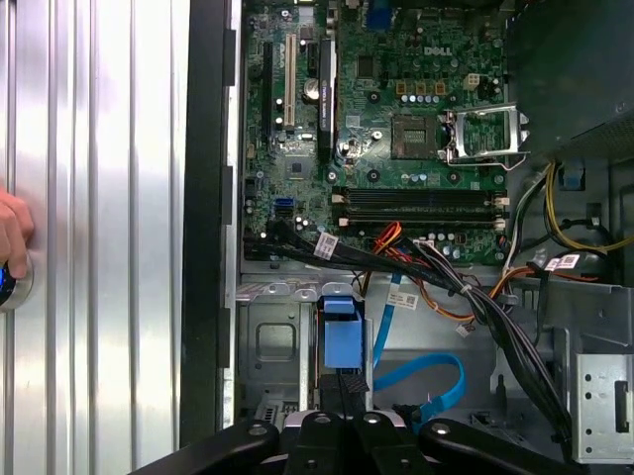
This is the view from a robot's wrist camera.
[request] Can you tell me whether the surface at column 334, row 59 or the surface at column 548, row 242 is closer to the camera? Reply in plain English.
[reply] Checking the surface at column 334, row 59 against the surface at column 548, row 242, the one with less depth is the surface at column 334, row 59.
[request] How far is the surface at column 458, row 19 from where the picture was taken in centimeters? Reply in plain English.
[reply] The photo places the surface at column 458, row 19 at a depth of 38.0 centimetres.
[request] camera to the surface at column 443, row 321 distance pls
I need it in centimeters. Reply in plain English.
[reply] Looking through the camera, the surface at column 443, row 321 is about 38.5 centimetres away.
